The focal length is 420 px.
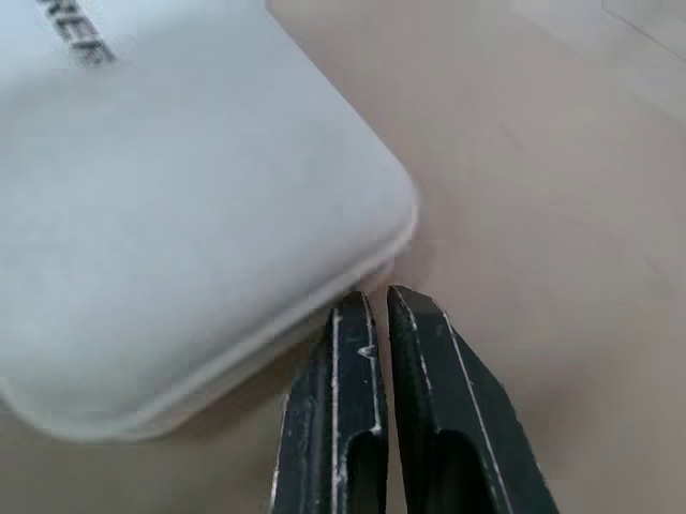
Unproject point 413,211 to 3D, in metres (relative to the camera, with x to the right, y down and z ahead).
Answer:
(0.018, -0.011, 0.103)

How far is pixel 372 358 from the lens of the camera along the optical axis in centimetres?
6.8

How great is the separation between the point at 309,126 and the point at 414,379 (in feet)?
0.20

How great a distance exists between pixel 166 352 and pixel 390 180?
0.06 metres

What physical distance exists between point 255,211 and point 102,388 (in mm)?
41

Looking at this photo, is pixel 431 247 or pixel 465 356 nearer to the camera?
pixel 465 356

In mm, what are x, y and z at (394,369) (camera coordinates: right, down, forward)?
(10, 21, 76)

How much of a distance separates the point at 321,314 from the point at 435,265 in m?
0.03

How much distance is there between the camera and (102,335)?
72mm

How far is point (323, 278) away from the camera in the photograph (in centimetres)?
8.2

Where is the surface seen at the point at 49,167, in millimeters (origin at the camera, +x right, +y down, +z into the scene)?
(-58, -18, 84)

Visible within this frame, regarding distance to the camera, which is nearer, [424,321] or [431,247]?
[424,321]

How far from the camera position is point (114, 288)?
0.07 meters

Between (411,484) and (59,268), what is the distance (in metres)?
0.07

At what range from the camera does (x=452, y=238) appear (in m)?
0.10

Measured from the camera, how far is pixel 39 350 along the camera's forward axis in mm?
71

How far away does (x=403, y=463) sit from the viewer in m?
0.07

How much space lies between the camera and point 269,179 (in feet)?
0.28

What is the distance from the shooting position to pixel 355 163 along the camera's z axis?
9.4 cm

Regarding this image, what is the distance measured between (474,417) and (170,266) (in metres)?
0.06
